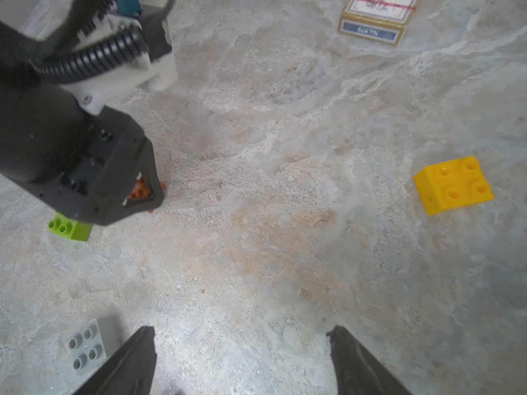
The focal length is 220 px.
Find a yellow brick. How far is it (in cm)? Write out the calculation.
Location: (453, 185)
Endpoints: (447, 161), (458, 206)
Span in pixels = √((458 - 447)² + (206 - 161)²) = 46 px
Physical span ≈ 3.1 cm
Distance from the camera = focal length · physical span / span in pixels = 220 · 3.1 / 46 = 14.8 cm
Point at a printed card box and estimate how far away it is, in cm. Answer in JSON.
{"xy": [375, 20], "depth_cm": 20.5}
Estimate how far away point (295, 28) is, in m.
0.249
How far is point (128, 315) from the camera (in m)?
0.213
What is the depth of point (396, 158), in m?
0.191
